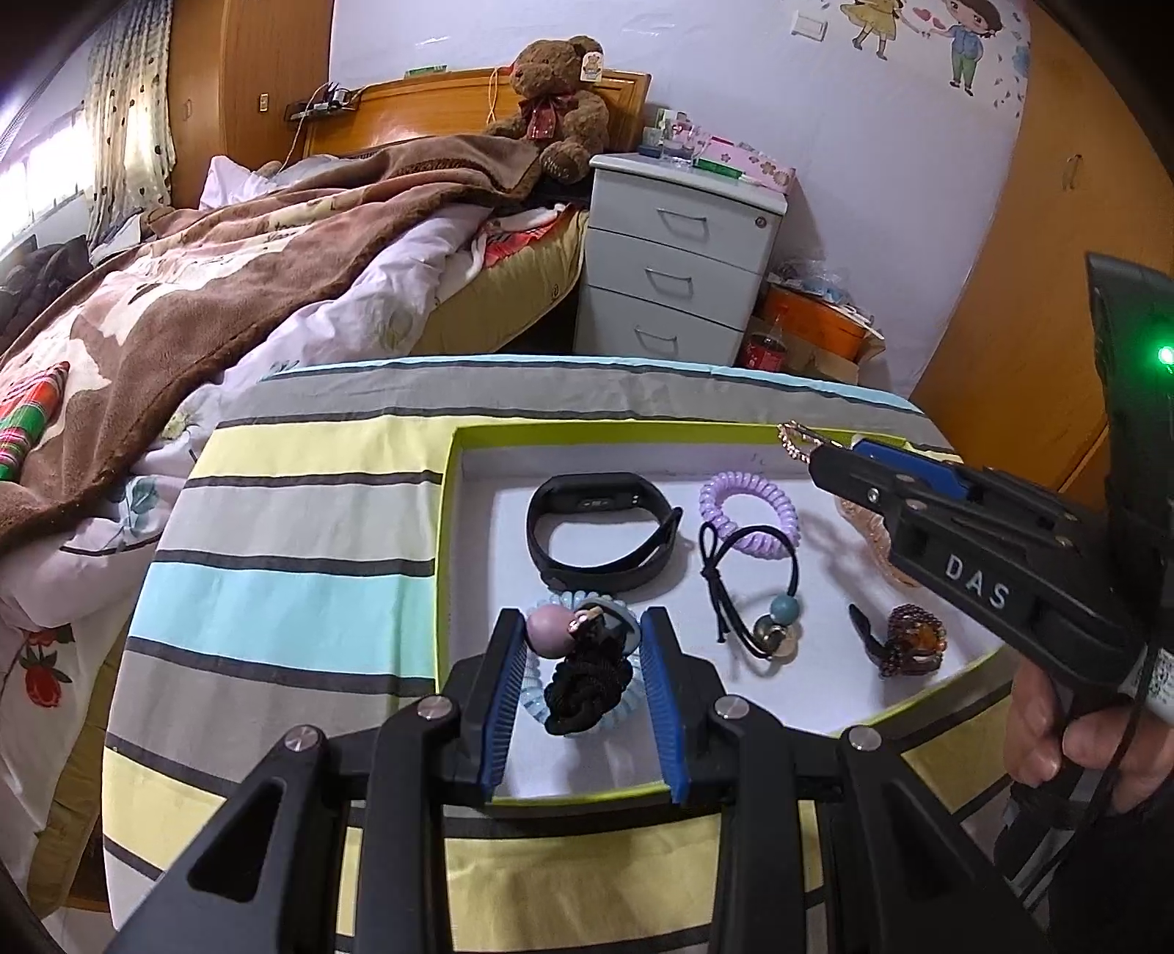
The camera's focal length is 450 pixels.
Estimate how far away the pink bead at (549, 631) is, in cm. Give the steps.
Physical size ≈ 1.4 cm
Edges: (549, 604), (549, 658)
Apparent size = 658 − 604 = 54 px
Depth = focal length × physical size ÷ apparent size = 450 × 1.4 ÷ 54 = 11.7 cm
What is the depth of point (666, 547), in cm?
17.7
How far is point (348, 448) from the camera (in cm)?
21.7
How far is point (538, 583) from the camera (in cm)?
17.7
